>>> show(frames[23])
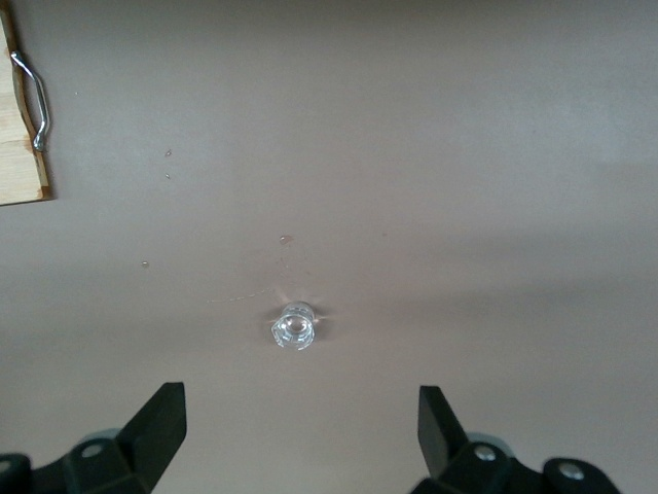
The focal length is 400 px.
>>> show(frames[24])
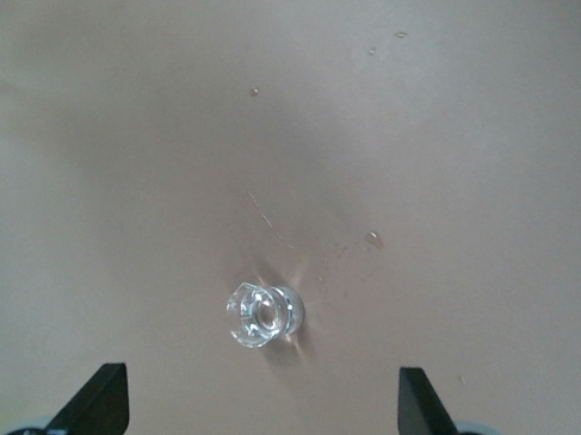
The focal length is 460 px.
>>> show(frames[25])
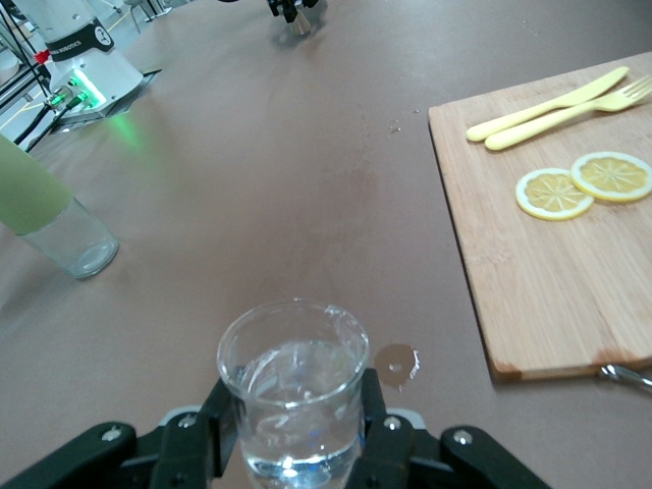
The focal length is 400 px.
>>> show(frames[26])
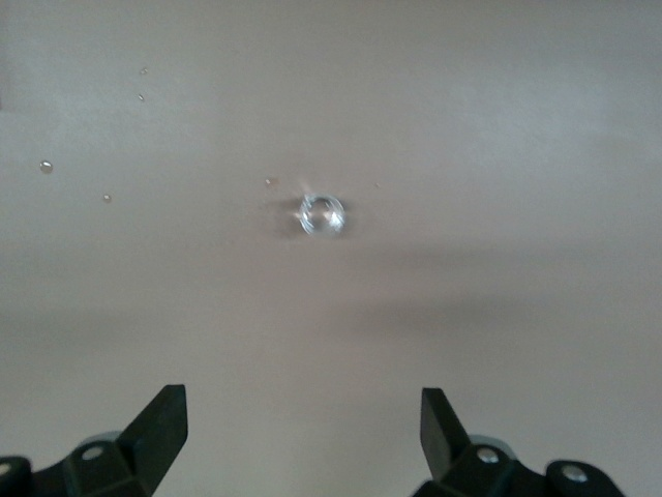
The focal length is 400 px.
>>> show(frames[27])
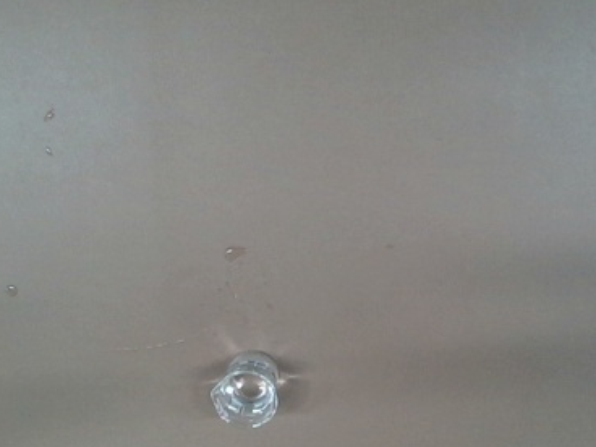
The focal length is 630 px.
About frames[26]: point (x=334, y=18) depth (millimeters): 455
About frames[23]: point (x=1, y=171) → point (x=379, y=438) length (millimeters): 616
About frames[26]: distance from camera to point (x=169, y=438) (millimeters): 134
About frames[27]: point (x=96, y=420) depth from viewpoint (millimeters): 541
